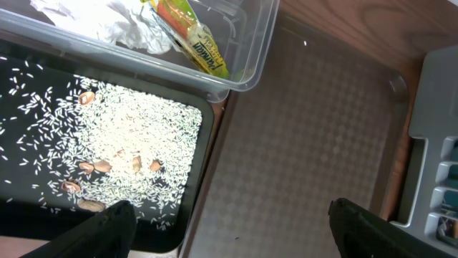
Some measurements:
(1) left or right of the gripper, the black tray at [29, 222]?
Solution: left
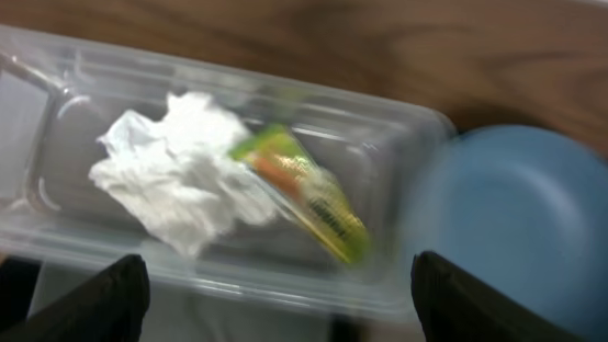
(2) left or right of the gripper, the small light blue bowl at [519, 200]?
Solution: right
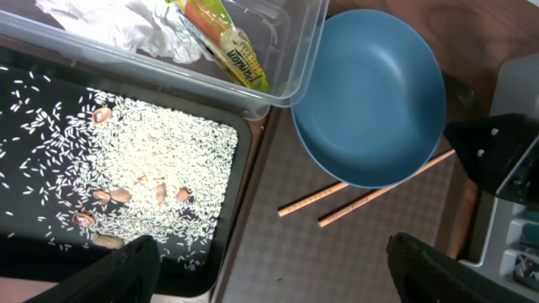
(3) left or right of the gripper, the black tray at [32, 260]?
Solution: left
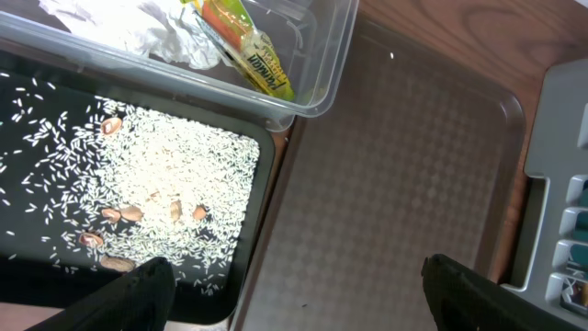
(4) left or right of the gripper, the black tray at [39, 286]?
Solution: left
